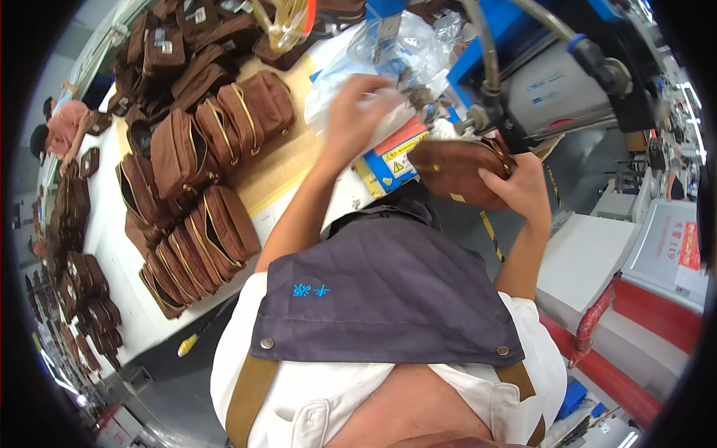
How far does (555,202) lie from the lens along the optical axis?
4.385 ft

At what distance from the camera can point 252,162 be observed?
52.5cm

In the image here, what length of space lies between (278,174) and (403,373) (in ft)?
1.688

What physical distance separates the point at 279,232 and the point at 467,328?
0.941 feet

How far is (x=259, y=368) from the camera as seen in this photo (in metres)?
0.156

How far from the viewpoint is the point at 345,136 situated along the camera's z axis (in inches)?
10.63

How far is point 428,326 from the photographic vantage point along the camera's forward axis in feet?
0.585

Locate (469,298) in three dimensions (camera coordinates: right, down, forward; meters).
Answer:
(0.110, 0.085, 0.213)

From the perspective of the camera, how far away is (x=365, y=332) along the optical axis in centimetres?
17.5

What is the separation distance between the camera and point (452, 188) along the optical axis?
38.2 centimetres

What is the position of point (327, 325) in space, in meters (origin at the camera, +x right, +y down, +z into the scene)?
(-0.033, 0.096, 0.185)

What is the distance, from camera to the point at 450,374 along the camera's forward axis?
13.4cm

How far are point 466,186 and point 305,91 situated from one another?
1.483 feet

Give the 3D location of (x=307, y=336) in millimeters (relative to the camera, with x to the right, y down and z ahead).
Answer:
(-49, 102, 174)

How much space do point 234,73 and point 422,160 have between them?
0.565 meters

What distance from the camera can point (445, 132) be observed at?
31.5 cm

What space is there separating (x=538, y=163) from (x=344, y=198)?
1.363 ft

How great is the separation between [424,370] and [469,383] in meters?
0.044
